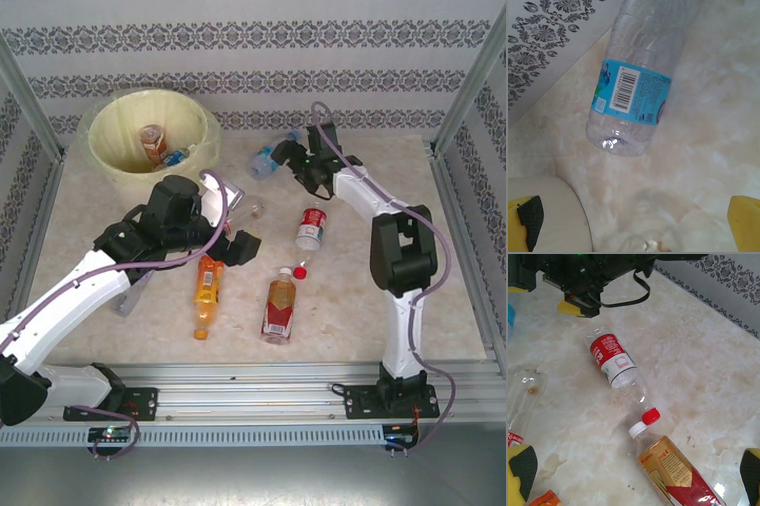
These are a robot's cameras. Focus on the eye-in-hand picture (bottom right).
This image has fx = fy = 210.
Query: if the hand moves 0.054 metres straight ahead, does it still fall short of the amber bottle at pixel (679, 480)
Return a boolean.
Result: true
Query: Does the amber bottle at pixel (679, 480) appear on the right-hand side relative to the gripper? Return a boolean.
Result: true
